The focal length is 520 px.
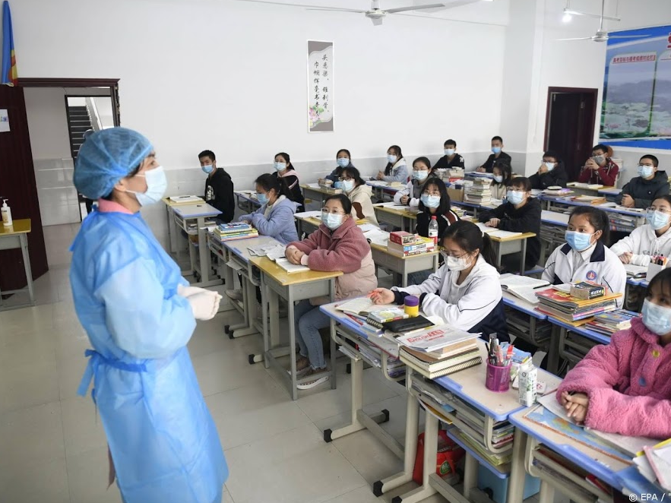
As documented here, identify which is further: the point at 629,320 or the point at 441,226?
the point at 441,226

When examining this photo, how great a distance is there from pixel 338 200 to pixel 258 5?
203 inches

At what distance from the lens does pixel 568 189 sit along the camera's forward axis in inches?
292

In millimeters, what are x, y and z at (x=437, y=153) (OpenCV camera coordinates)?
(1914, -1834, 9777)

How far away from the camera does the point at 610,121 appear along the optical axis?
1010 cm

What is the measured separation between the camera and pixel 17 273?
581 centimetres

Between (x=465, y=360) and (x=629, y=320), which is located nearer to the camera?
(x=465, y=360)

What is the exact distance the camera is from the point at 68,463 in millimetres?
2941

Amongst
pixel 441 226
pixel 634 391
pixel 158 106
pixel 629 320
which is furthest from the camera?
pixel 158 106

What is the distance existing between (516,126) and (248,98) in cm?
525

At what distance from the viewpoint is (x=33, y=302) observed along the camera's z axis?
5406mm

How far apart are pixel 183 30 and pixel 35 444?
5.86 meters

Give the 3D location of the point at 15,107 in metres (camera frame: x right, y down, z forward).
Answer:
(-3.50, -1.58, 5.76)

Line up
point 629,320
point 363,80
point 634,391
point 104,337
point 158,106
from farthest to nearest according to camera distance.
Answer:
point 363,80 → point 158,106 → point 629,320 → point 634,391 → point 104,337

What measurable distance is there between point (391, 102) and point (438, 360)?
7.61 meters

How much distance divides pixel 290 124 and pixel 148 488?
7108 mm

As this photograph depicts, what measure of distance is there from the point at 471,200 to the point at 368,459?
14.6 ft

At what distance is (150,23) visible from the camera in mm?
7004

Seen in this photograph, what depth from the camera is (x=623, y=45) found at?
9710 millimetres

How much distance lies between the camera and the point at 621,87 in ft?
32.5

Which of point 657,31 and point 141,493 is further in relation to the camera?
point 657,31

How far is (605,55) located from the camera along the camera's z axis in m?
10.1

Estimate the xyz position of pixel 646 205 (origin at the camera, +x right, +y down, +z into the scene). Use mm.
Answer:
(3779, -559, 6296)
